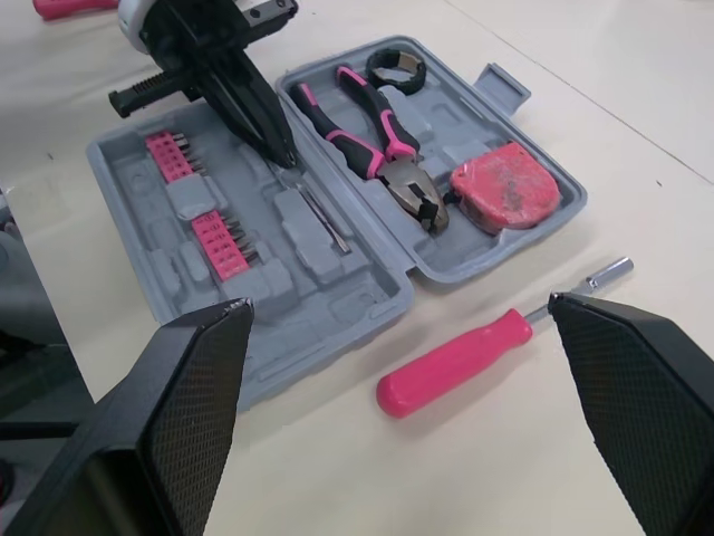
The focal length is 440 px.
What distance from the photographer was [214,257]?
9.12 inches

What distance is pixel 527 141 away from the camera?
282 millimetres

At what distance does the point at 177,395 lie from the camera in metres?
0.063

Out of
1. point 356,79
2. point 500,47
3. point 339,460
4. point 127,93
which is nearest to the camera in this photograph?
point 339,460

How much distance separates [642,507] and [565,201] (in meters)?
0.223

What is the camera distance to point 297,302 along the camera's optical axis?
22.7 centimetres

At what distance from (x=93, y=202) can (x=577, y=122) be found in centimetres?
34.2

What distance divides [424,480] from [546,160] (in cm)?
20.4

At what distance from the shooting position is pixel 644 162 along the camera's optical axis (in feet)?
0.999

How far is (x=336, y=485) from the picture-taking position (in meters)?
0.186

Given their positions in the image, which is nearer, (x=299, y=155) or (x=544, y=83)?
(x=299, y=155)

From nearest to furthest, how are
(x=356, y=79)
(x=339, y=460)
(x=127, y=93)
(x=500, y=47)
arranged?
(x=339, y=460)
(x=127, y=93)
(x=356, y=79)
(x=500, y=47)

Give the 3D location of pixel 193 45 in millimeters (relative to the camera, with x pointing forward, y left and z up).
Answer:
(232, 91, 121)

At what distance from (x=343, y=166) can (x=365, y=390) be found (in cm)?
13.7

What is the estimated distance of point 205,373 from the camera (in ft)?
0.240

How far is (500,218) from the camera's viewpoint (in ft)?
0.813

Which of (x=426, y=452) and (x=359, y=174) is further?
(x=359, y=174)

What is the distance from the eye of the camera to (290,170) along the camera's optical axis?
27.0 centimetres

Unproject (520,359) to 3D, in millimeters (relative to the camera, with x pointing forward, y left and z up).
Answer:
(220, -80, -44)

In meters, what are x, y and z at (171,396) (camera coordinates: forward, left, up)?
(0.062, 0.027, -0.018)

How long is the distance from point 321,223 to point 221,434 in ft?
0.592

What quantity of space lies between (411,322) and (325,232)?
69 mm
